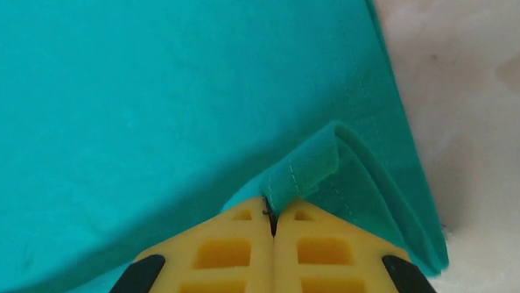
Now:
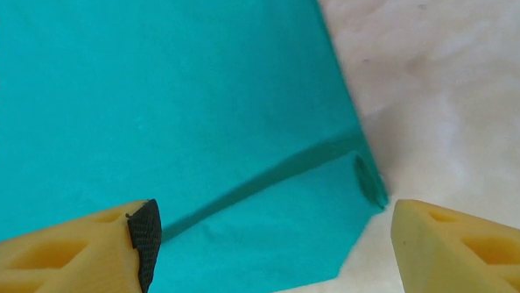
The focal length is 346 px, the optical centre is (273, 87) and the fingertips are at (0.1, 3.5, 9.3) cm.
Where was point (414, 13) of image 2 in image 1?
out of view
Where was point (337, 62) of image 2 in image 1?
[388, 57]
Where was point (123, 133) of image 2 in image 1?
[111, 129]
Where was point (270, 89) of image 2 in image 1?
[290, 88]
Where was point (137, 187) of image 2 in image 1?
[128, 195]
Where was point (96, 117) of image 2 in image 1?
[82, 106]
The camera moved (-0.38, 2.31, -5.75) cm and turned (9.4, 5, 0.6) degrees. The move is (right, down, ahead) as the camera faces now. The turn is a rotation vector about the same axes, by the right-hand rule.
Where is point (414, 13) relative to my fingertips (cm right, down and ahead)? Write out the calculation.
Match in image 1: out of view, so can't triangulate
Depth ≈ 17.8 cm
Right of the camera = (x - centre x) · depth / focal length = (414 - 273) · 17.8 / 346 = 7.3 cm
Down from the camera = (y - centre y) · depth / focal length = (13 - 87) · 17.8 / 346 = -3.8 cm
From the fingertips = (right, down, depth) - fingertips = (7.3, -3.8, 17.8) - (0.1, 3.5, 9.3) = (7.2, -7.3, 8.5) cm
Between the fingers? no
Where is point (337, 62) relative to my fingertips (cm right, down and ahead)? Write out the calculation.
Match in image 1: (388, 57)
Lens distortion: small
Without the rotation = (388, 57) rotated by (-9.4, -5, -0.6) degrees = (355, 113)
Disparity in y = 113 - 62 = 51 px
Pixels from centre = 113 - 87 = 26 px
Depth = (focal length · move down - pixels from centre · move ahead) / disparity = (346 · 2.31 - 26 · (-5.75)) / 51 = (799.26 - (-149.5)) / 51 = 948.76 / 51 = 18.6 cm
Right of the camera = (x - centre x) · depth / focal length = (337 - 273) · 18.6 / 346 = 3.4 cm
Down from the camera = (y - centre y) · depth / focal length = (62 - 87) · 18.6 / 346 = -1.3 cm
From the fingertips = (right, down, depth) - fingertips = (3.4, -1.3, 18.6) - (0.1, 3.5, 9.3) = (3.3, -4.8, 9.3) cm
Between the fingers? no
